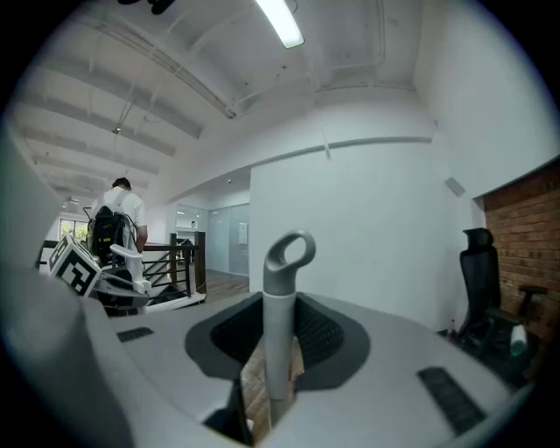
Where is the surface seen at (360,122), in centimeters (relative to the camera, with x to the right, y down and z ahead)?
(85.9, -113.6, 109.4)

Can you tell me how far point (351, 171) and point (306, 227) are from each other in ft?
2.378

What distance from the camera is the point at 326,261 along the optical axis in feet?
3.925

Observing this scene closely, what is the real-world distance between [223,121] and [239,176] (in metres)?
1.378

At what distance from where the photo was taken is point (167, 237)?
10.357 feet

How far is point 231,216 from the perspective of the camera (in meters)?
4.184

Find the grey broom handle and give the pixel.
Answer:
[278, 301]

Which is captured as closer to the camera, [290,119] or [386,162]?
[386,162]

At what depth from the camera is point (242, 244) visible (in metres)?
3.925

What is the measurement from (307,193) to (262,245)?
75.9 cm

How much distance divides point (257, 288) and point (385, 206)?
1608mm

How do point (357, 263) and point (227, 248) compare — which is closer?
point (357, 263)

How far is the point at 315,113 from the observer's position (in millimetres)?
1317

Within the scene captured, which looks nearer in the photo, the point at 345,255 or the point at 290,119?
the point at 345,255

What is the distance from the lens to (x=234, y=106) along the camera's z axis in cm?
164.5

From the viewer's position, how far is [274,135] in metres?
1.519

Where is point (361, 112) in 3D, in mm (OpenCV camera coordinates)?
(906, -1294, 1090)

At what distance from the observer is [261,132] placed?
5.299 feet
